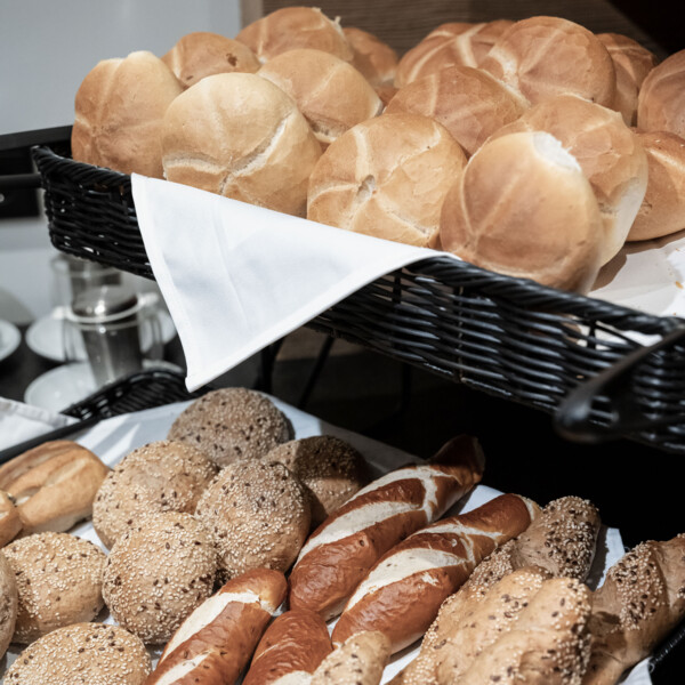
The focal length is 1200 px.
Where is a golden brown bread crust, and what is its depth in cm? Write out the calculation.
Pixel: (428, 570)
Edges: (335, 643), (522, 499)
Apparent span = √((522 − 335)² + (643 − 499)²) = 236 px
Actual span ≈ 14.9 cm
Depth = focal length × actual span ÷ apparent span = 1200 × 14.9 ÷ 236 = 75.8 cm
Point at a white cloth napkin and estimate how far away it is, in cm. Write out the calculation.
Pixel: (247, 270)
Edges: (151, 263), (454, 258)
Apparent span = √((454 − 151)² + (263 − 258)²) = 303 px
Actual span ≈ 17.5 cm
Depth = focal length × actual span ÷ apparent span = 1200 × 17.5 ÷ 303 = 69.3 cm
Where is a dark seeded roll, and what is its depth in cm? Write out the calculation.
Pixel: (82, 658)
Edges: (11, 665), (146, 653)
Apparent span = √((146 − 11)² + (665 − 653)²) = 136 px
Actual span ≈ 8.3 cm
Depth = focal length × actual span ÷ apparent span = 1200 × 8.3 ÷ 136 = 73.2 cm
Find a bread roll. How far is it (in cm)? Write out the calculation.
Pixel: (596, 158)
Edges: (554, 97), (635, 216)
Apparent span = √((635 − 554)² + (216 − 97)²) = 144 px
Actual span ≈ 7.9 cm
Depth = focal length × actual span ÷ apparent span = 1200 × 7.9 ÷ 144 = 65.8 cm
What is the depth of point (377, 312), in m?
0.670
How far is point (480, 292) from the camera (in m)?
0.629
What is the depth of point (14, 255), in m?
1.360
